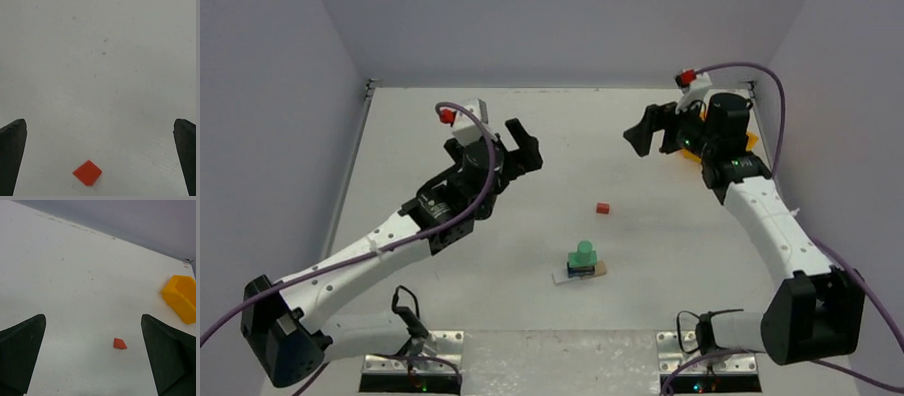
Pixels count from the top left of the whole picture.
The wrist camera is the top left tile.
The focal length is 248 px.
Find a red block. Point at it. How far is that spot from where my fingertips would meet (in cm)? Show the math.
Where the fingertips would meet: pixel (101, 119), depth ≈ 14.9 cm
Red block: pixel (88, 172), depth ≈ 37.3 cm
Ahead = object depth - fingertip depth = 37.3 - 14.9 = 22.4 cm
Right of the fingertips ≈ -2.3 cm
Down from the fingertips ≈ 10.9 cm
Distance = √(ahead² + right² + down²) = √(22.4² + (-2.3)² + 10.9²) = 25.0 cm
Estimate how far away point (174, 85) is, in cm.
39.3
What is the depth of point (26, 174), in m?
0.40
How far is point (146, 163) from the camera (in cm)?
36.1
